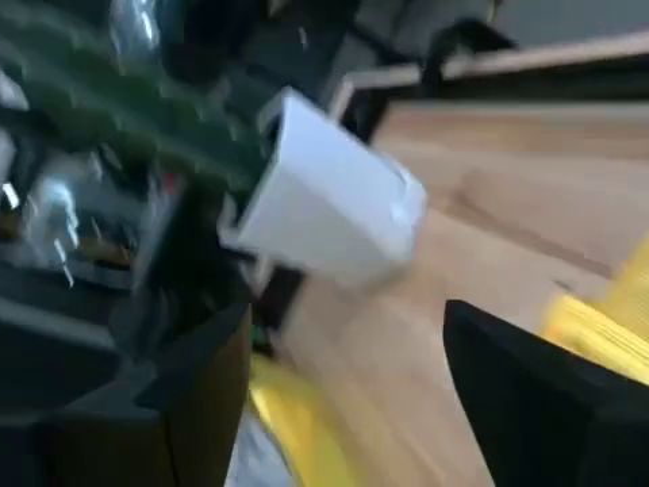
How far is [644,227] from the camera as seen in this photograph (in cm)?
22.3

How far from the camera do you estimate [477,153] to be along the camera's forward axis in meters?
0.357

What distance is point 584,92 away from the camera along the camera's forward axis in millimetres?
284

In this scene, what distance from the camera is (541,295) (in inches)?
10.18

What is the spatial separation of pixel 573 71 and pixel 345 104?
0.364m

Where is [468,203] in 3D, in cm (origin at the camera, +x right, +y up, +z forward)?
(11.1, 3.1, 34.4)

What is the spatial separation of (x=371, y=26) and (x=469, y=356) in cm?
354.4

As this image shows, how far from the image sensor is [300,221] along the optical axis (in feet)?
1.127

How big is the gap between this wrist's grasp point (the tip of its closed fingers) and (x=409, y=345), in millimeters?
247

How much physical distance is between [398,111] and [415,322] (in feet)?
0.874

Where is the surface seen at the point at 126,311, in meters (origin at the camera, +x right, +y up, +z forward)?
(-0.241, -0.083, 0.523)

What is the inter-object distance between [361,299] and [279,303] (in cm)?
17.1

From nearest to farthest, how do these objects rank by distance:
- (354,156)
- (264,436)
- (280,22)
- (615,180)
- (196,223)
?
(615,180) < (264,436) < (354,156) < (196,223) < (280,22)

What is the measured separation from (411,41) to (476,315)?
3096 millimetres

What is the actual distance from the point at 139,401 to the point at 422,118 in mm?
437

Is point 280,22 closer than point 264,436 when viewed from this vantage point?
No

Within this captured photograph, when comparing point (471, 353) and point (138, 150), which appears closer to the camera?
point (471, 353)

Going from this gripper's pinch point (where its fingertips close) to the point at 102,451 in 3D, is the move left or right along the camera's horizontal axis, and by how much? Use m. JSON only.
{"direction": "left", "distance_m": 0.029}

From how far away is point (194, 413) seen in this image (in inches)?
2.62

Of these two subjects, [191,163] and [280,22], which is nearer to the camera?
[191,163]

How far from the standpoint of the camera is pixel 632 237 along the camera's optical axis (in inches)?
8.91

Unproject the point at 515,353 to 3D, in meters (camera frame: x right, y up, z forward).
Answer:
(0.033, -0.019, 0.077)

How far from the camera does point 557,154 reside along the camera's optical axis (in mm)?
287

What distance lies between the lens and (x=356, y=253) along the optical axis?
0.376 meters

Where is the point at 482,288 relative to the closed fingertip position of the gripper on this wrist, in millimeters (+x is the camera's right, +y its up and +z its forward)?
(99, -11, 190)

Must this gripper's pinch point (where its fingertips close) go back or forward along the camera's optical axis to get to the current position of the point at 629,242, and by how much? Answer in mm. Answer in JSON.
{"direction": "forward", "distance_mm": 117}

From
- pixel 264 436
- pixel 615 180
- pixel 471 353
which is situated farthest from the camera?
pixel 264 436
